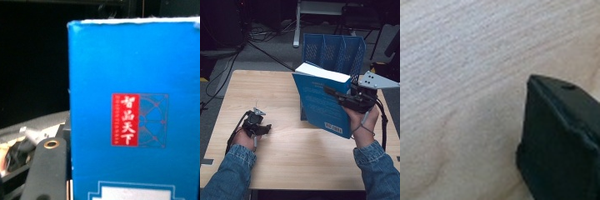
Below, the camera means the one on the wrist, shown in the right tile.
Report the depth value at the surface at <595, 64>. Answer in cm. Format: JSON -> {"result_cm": 12.7}
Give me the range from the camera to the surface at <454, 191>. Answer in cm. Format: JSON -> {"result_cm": 10.4}
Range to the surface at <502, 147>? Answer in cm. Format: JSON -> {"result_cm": 11.1}
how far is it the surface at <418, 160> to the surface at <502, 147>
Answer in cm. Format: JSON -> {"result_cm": 2.2}
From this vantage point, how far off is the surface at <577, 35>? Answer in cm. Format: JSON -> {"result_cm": 12.9}
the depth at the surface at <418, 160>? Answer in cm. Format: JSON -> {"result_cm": 10.4}
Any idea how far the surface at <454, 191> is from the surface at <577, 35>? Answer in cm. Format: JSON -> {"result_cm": 5.9}
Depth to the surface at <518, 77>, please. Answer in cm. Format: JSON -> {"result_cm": 12.0}
